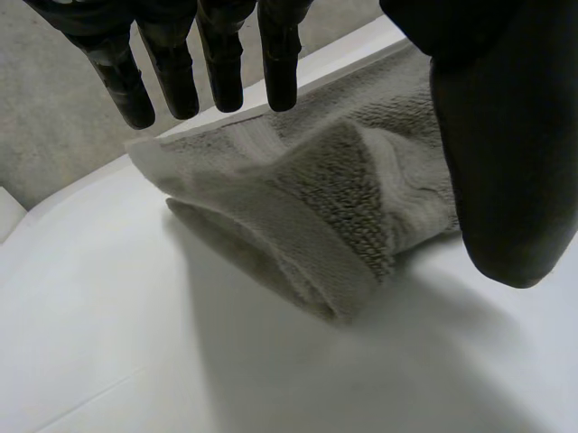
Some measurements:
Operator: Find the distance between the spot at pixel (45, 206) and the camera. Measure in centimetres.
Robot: 57.3
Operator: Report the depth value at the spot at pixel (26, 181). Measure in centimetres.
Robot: 59.5
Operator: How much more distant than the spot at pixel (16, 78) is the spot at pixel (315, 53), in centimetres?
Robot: 11.1
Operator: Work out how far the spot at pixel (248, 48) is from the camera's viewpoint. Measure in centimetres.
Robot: 62.3
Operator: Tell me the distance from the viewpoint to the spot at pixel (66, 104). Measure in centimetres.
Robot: 56.7
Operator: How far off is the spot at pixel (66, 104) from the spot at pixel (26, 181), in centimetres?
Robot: 15.2
